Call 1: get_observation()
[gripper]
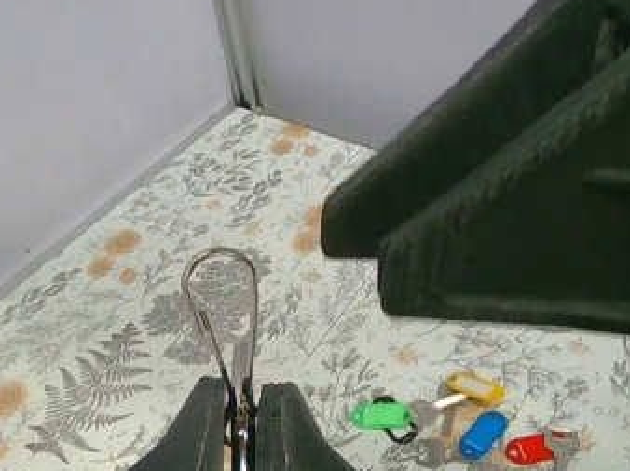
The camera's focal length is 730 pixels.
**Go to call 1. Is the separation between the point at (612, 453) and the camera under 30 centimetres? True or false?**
false

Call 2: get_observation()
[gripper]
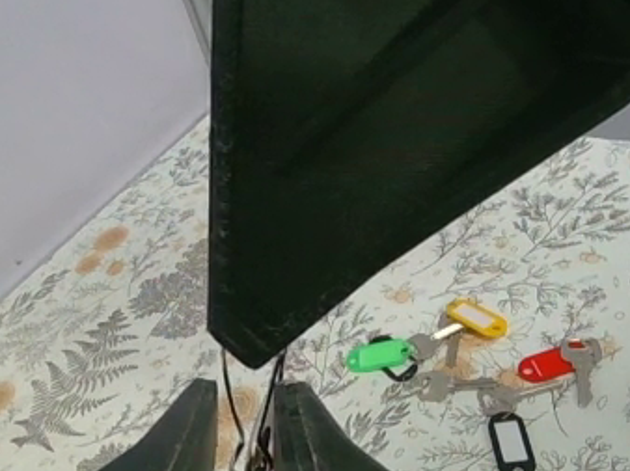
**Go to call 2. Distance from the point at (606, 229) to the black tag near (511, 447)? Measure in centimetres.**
It comes to 21.3 centimetres.

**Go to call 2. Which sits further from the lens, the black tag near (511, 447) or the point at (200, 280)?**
The point at (200, 280), it's more distant.

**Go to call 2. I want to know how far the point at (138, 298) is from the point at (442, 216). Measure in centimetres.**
Around 57.9 centimetres.

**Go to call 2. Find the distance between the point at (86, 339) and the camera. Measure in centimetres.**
63.8 centimetres.

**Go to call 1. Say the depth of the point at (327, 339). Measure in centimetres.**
The point at (327, 339) sits about 64.6 centimetres away.

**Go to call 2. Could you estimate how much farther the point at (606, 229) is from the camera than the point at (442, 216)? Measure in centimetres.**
The gap is 45.6 centimetres.

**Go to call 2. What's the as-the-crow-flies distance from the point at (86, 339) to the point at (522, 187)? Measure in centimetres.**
40.6 centimetres

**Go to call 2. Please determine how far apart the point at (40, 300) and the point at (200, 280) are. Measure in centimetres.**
About 17.8 centimetres.

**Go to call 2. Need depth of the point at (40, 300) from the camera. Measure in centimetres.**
The camera is 70.6 centimetres from the point at (40, 300).

